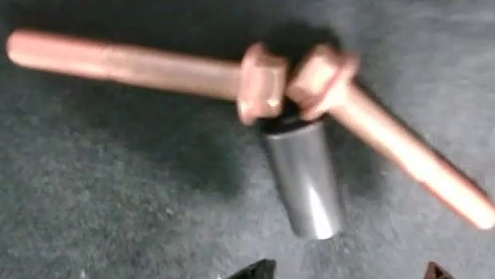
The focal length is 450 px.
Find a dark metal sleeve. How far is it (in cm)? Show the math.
Position in the image: (306, 176)
Edge pixels: (290, 118), (317, 240)
Size in the image = √((317 - 290)² + (240 - 118)²) = 125 px
Real size ≈ 3.9 cm
Depth = focal length · real size / size in the image = 450 · 3.9 / 125 = 14.0 cm
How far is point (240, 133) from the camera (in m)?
0.14
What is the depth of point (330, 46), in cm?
12.8
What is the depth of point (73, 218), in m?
0.16
